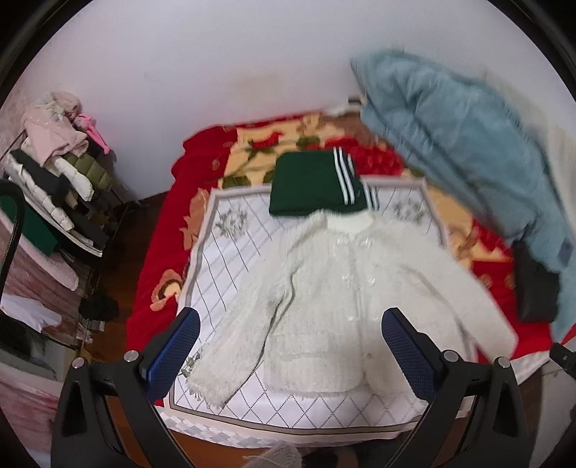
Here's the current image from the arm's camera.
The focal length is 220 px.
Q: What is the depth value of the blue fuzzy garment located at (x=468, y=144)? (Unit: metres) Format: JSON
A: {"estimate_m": 0.477}
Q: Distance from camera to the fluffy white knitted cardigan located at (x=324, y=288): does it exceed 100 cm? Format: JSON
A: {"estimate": false}
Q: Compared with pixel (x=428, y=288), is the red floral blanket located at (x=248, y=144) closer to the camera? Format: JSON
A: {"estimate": false}
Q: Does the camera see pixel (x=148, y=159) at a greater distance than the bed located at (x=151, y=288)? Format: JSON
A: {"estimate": true}
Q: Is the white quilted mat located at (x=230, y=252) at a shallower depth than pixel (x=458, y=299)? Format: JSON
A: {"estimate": false}
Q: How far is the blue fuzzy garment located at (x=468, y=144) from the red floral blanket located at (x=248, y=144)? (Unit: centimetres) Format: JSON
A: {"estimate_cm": 95.3}
